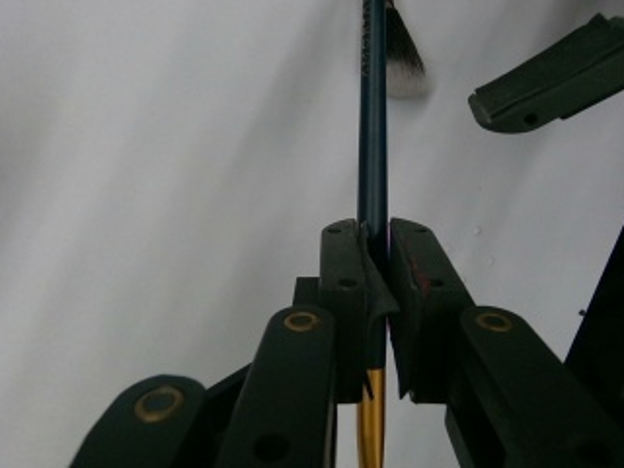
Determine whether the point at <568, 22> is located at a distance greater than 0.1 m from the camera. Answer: yes
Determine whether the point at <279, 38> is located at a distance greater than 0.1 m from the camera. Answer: yes
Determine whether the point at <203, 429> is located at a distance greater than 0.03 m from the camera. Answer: yes
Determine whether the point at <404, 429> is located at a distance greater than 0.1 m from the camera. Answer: yes
